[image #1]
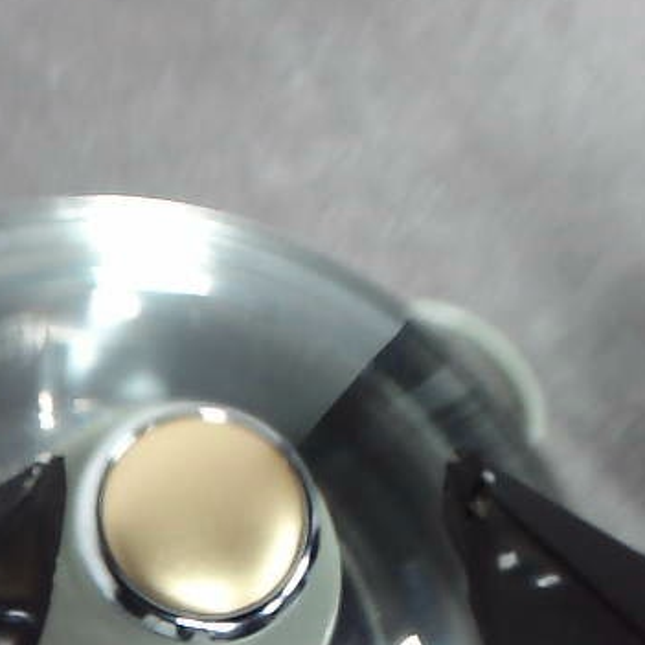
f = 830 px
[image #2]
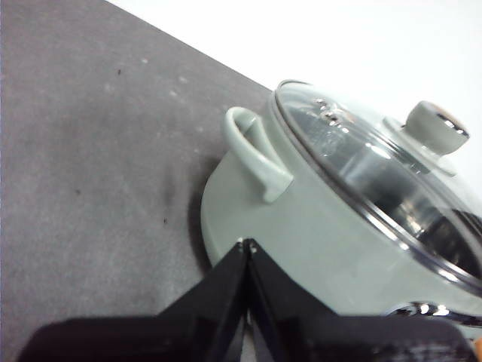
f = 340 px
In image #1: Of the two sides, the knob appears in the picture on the left.
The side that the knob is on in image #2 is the right.
